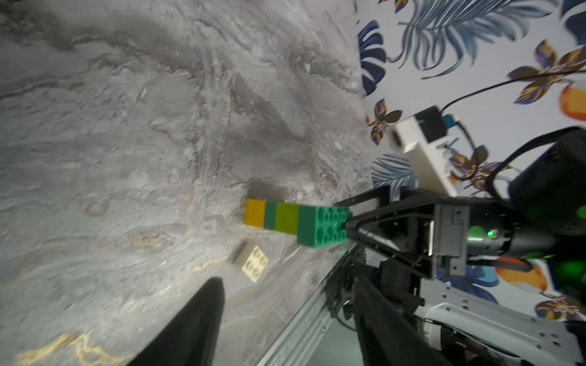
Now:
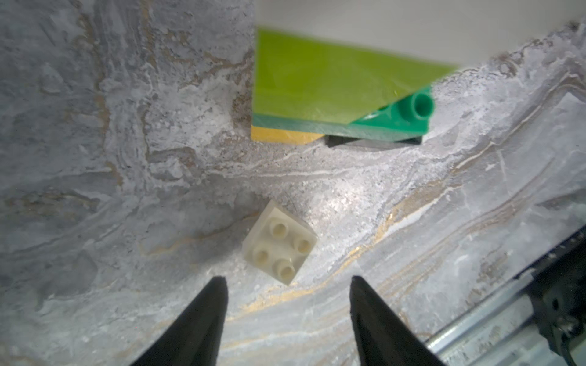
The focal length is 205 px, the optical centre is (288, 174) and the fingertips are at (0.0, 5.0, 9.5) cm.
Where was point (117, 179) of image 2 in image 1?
[188, 227]
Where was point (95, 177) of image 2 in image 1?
[178, 225]
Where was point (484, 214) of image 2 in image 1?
[313, 253]
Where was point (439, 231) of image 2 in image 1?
[300, 261]
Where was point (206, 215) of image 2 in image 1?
[220, 249]
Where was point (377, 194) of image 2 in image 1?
[282, 242]
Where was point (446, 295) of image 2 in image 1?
[300, 292]
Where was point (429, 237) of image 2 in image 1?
[297, 263]
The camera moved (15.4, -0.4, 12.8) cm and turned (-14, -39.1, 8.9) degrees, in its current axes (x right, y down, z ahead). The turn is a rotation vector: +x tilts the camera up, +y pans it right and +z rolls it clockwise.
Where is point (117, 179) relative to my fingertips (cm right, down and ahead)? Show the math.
Same point in image 1: (188, 227)
Lens distortion: small
Without the rotation = (188, 227) rotated by (14, 39.1, -8.9) degrees = (341, 175)
Parallax in x = 341 − 117 = 224 px
Pixels from centre = 341 − 288 = 53 px
Depth = (focal length × move right − pixels from centre × move ahead) ÷ parallax = (205 × 15.4 − 53 × 12.8) ÷ 224 = (3157 − 678.4) ÷ 224 = 2478.6 ÷ 224 = 11.1 cm
Right of the camera = (x − centre x) × depth ÷ focal length = (117 − 288) × 11.1 ÷ 205 = -9.3 cm
Down from the camera = (y − centre y) × depth ÷ focal length = (179 − 174) × 11.1 ÷ 205 = 0.3 cm
Offset = (right, down, depth) − fingertips = (-9.3, 0.3, 11.1) − (0.0, 5.0, 9.5) = (-9.3, -4.7, 1.6) cm
Between the fingers? no
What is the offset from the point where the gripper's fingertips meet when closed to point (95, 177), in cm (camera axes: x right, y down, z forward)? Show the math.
Same point in image 1: (178, 225)
Lens distortion: small
Without the rotation = (178, 225) rotated by (14, 39.1, -8.9) degrees = (333, 174)
Parallax in x = 333 − 95 = 238 px
Pixels from centre = 333 − 288 = 45 px
Depth = (focal length × move right − pixels from centre × move ahead) ÷ parallax = (205 × 15.4 − 45 × 12.8) ÷ 238 = (3157 − 576) ÷ 238 = 2581 ÷ 238 = 10.8 cm
Right of the camera = (x − centre x) × depth ÷ focal length = (95 − 288) × 10.8 ÷ 205 = -10.2 cm
Down from the camera = (y − centre y) × depth ÷ focal length = (177 − 174) × 10.8 ÷ 205 = 0.2 cm
Offset = (right, down, depth) − fingertips = (-10.2, 0.2, 10.8) − (0.0, 5.0, 9.5) = (-10.2, -4.8, 1.3) cm
Between the fingers? no
